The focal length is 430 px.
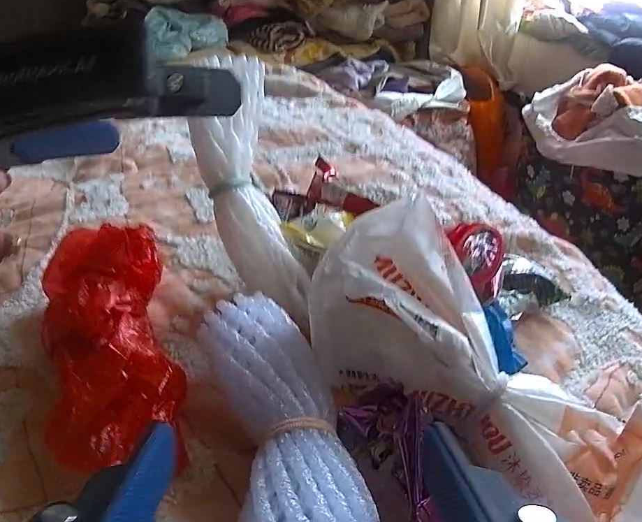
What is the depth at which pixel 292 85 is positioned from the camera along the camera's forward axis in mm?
627

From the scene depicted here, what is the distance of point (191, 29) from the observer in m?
1.218

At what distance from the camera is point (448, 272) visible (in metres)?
0.152

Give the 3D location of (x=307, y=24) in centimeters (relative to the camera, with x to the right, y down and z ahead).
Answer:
(-4.0, -94.1, 151.5)

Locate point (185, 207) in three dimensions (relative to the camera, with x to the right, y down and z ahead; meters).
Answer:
(-0.099, -0.042, 0.306)

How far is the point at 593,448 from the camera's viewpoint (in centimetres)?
12.0

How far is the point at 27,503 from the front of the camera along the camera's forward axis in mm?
121

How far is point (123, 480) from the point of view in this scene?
3.06 inches

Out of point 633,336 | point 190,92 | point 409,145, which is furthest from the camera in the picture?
point 409,145

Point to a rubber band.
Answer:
(301, 425)

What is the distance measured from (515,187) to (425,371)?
125.3cm

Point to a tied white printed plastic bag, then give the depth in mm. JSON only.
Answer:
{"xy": [413, 324], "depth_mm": 141}

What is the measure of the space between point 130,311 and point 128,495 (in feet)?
0.349

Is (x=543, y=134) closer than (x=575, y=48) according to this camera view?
Yes

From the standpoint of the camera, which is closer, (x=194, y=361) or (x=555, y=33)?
(x=194, y=361)

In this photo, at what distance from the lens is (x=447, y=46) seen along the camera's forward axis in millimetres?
1558

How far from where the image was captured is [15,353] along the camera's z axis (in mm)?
183

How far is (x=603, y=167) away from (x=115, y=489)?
1.107 meters

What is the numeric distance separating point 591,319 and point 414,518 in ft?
0.650
